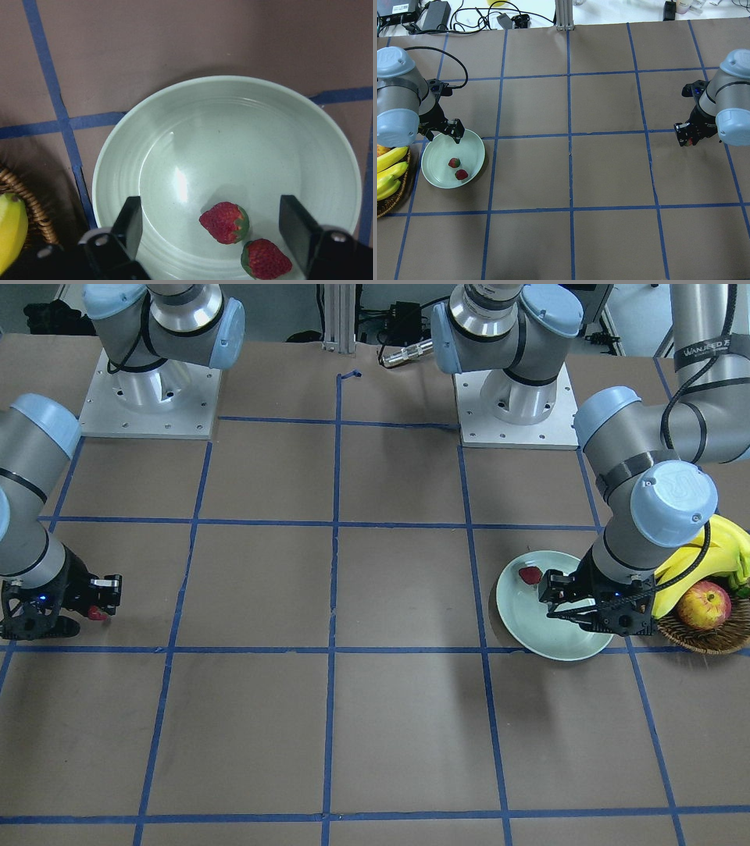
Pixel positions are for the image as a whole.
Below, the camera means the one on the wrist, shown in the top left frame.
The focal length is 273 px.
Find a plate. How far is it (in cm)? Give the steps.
Location: (233, 134)
Edges: (93, 178), (360, 178)
Apparent size = 360 − 93 = 267 px
Actual size ≈ 18.6 cm
Depth = focal length × actual size / apparent size = 273 × 18.6 / 267 = 19.0 cm
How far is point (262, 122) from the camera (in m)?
0.199
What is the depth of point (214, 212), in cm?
21.1
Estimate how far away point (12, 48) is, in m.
0.198
